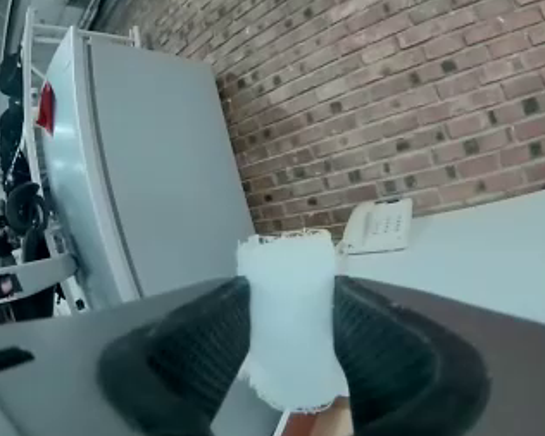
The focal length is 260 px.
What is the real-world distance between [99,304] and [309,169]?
2.635 ft

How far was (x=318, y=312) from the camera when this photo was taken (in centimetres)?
11.7

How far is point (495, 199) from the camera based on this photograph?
578 mm

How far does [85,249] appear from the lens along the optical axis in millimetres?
667

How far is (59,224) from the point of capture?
835mm

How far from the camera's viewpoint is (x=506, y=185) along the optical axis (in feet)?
1.809

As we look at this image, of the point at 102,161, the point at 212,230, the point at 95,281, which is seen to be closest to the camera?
the point at 102,161

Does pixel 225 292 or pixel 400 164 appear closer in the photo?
pixel 225 292

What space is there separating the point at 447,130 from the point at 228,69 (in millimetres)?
840

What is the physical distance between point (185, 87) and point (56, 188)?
1.855ft

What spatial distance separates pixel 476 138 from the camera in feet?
1.831

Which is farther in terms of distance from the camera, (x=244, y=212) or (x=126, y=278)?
(x=244, y=212)

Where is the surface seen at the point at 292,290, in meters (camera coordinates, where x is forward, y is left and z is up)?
(0.117, -0.008, -0.032)

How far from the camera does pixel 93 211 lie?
55.9 cm

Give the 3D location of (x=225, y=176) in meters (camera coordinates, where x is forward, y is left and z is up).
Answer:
(0.923, 0.171, 0.144)

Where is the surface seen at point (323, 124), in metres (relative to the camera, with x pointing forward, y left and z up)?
(0.795, -0.165, 0.299)

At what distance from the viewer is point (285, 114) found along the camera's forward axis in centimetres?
85.9

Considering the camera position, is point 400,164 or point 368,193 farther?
point 368,193

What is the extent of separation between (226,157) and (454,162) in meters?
0.754

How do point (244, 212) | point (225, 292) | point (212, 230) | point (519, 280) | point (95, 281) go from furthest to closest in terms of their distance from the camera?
point (244, 212), point (212, 230), point (95, 281), point (519, 280), point (225, 292)

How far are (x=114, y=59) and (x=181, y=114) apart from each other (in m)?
0.268

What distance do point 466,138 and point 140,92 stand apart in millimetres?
939

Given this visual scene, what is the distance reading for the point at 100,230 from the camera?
566 millimetres
